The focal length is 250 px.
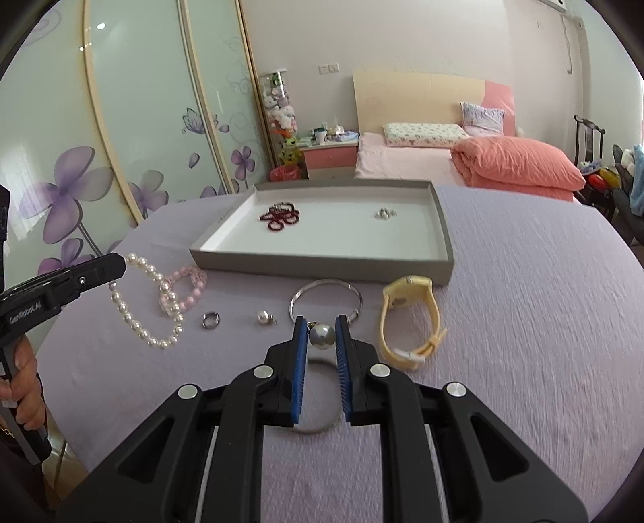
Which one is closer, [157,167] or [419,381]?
[419,381]

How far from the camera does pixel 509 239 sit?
0.27 meters

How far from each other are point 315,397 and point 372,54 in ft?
7.65

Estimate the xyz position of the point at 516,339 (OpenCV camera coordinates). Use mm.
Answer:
(182, 73, 169)

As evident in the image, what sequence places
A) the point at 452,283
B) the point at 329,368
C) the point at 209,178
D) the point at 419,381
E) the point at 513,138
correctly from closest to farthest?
1. the point at 419,381
2. the point at 329,368
3. the point at 452,283
4. the point at 513,138
5. the point at 209,178

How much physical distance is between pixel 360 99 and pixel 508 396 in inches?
86.92

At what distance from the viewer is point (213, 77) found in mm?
1278

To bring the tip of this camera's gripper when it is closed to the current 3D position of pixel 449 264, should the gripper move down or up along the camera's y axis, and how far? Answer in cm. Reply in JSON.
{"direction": "up", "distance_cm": 3.4}

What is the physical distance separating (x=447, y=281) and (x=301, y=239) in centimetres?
19.7

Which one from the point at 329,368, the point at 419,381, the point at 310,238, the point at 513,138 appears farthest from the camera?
the point at 513,138

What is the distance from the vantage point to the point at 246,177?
1.89 metres

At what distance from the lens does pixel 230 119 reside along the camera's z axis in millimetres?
1569

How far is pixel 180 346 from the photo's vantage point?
22.5 cm

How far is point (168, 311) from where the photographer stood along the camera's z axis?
0.26 m

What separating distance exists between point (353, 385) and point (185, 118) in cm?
164.3

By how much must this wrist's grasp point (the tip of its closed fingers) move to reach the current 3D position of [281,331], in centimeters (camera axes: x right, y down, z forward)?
(-3.9, 3.1, 9.9)

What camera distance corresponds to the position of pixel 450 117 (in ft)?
5.45

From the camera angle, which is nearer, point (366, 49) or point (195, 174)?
point (195, 174)

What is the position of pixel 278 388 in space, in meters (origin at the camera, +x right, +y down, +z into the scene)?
(-0.014, 0.041, 0.072)

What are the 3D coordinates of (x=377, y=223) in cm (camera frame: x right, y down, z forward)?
(7.9, -5.3, 34.2)

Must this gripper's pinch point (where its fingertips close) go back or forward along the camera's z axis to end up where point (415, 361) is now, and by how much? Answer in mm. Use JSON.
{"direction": "forward", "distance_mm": 35}

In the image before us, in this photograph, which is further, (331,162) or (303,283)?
(331,162)

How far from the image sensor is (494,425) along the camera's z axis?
4.5cm

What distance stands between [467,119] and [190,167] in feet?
6.98

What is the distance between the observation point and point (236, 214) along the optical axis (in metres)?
0.41

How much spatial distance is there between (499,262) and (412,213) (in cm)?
15.0

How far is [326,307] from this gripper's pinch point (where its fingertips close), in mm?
116
